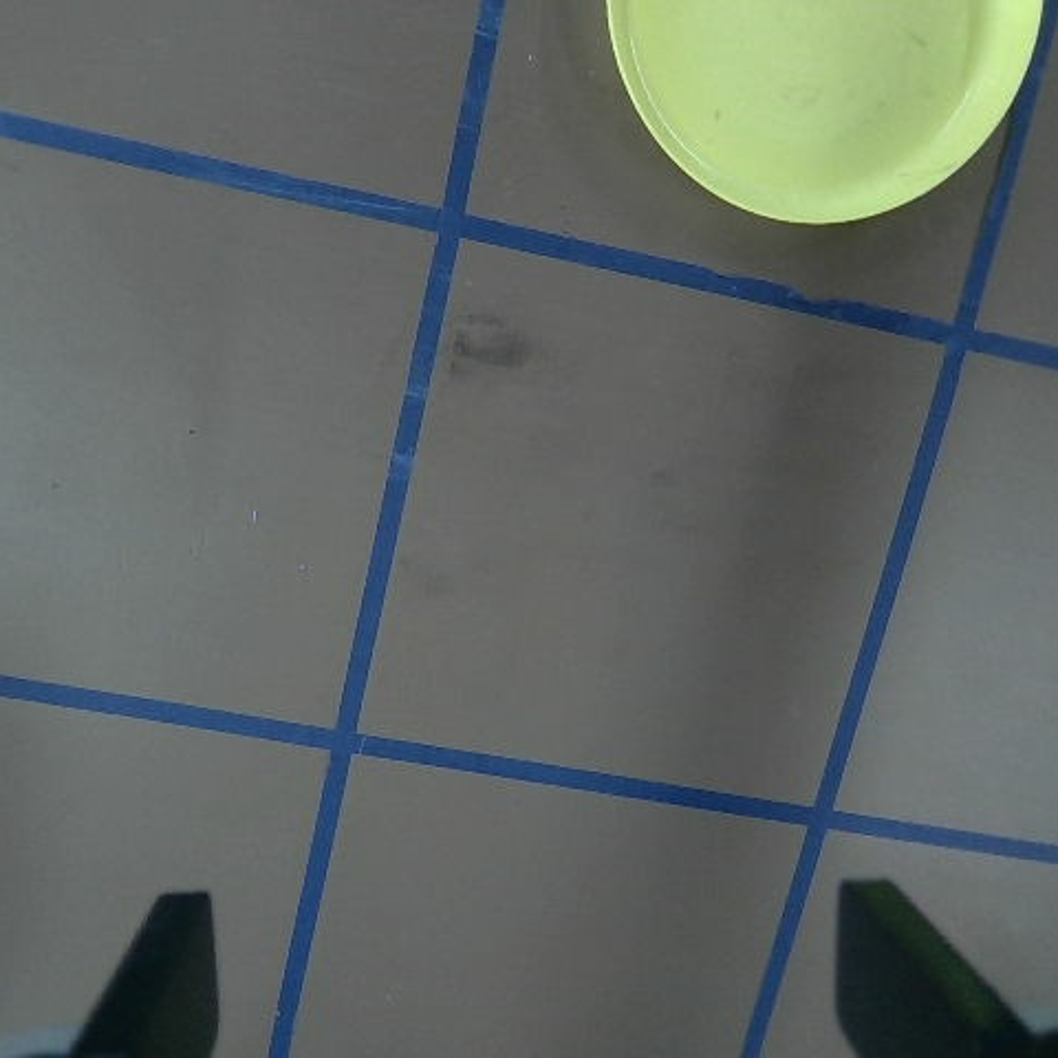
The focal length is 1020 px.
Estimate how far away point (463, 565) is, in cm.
46.5
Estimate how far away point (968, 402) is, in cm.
46.9
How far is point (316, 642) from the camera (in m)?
0.467
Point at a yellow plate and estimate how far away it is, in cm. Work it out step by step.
Pixel: (823, 100)
Endpoints: (635, 112), (1008, 112)
Span in the image = 1008 - 635 = 373 px
Physical span ~ 16.0 cm
Distance = focal length * physical span / span in the image = 1020 * 16.0 / 373 = 43.8 cm
